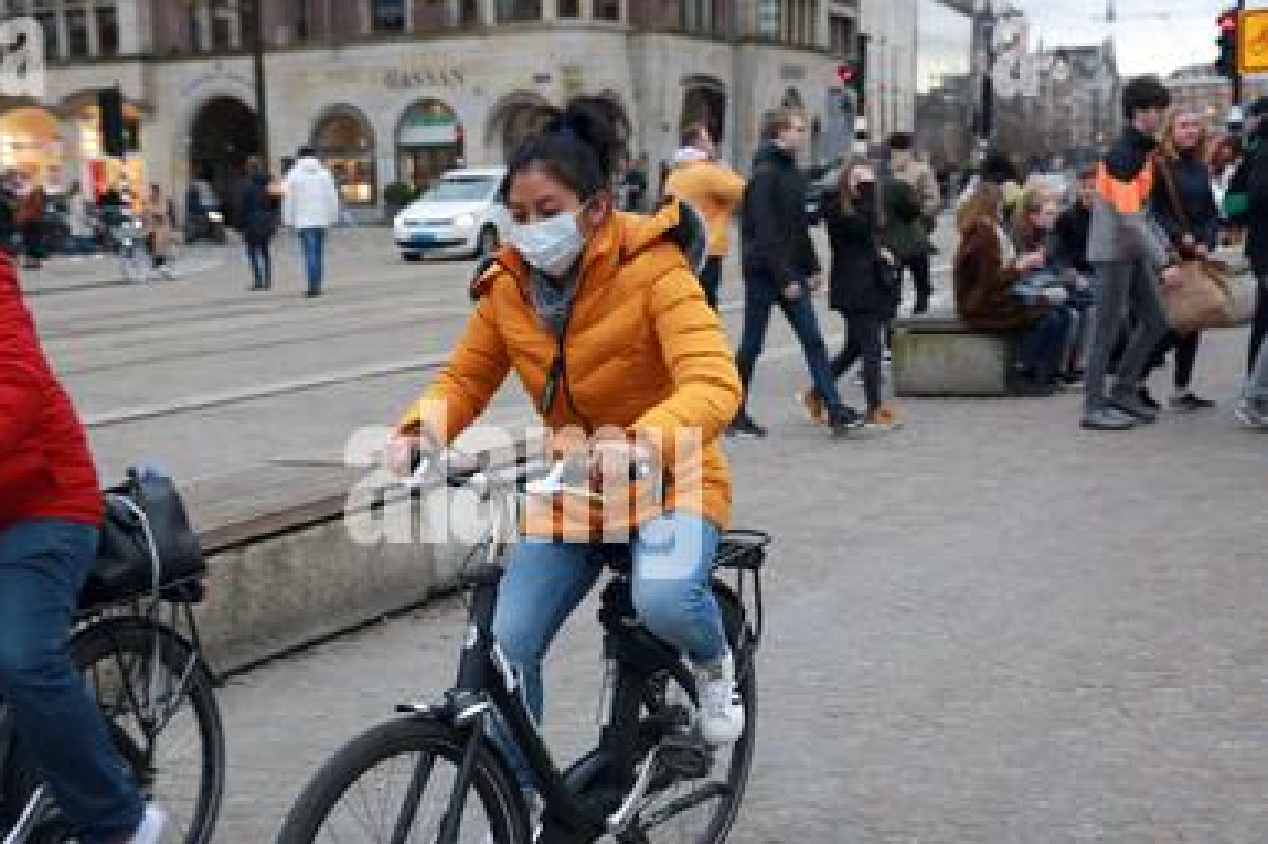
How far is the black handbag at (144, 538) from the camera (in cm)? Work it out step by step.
Opposite edges: (143, 464), (143, 596)
True size ~ 30.0 cm
Size in pixels = 596 - 464 = 132 px
Focal length ~ 1640 px
Distance = focal length * true size / size in pixels = 1640 * 30.0 / 132 = 372.7 cm
